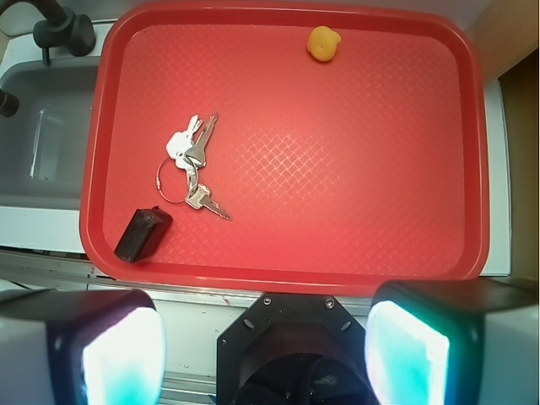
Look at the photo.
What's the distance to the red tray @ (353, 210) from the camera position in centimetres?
29.1cm.
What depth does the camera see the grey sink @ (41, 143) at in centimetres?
32.2cm.
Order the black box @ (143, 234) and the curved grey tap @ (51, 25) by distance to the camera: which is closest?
The black box.
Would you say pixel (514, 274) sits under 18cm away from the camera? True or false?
False.
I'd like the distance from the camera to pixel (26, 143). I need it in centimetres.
32.3cm.
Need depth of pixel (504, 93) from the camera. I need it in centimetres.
30.3cm.
